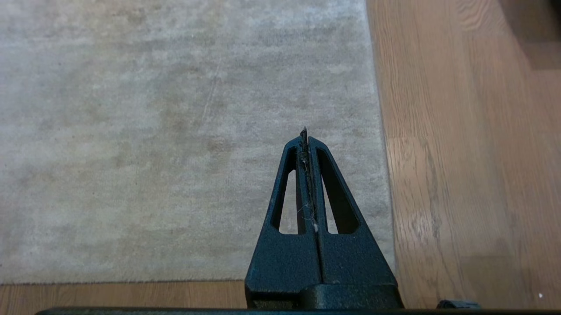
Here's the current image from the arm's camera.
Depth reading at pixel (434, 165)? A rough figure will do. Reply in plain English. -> It's 709 mm away.
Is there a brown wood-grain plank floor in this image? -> Yes
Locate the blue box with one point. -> The camera can't see the blue box from here.
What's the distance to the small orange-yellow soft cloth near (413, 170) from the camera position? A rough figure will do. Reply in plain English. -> This photo doesn't show any small orange-yellow soft cloth.
